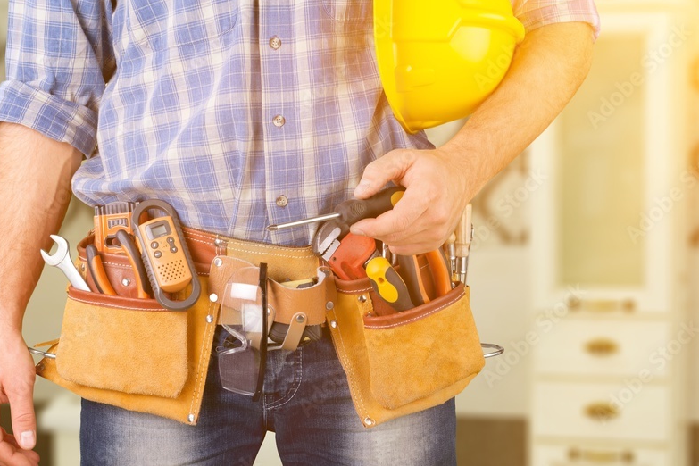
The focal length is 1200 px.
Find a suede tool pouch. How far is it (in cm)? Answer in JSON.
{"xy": [134, 352], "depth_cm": 124.4}
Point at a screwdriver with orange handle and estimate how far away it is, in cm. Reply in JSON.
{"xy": [353, 208], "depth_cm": 119.2}
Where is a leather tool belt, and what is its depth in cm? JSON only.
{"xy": [181, 342], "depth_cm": 123.8}
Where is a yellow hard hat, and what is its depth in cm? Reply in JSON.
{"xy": [438, 31], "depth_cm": 124.8}
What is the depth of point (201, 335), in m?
1.254
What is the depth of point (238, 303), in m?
1.239
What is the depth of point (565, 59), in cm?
126.3
